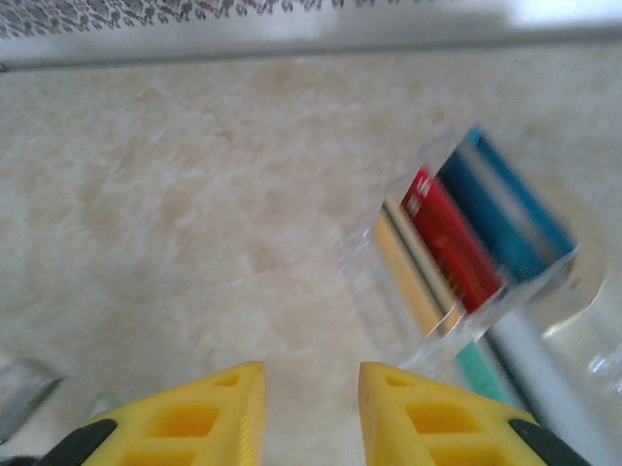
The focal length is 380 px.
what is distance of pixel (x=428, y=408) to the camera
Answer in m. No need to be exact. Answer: 0.07 m
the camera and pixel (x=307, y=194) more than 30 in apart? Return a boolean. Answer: False
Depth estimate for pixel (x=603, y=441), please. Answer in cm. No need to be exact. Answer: 15 cm
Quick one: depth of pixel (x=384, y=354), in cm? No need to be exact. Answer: 28 cm
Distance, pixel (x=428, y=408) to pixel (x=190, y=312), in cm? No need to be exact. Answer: 31 cm
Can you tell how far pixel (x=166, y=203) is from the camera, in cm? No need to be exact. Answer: 41 cm
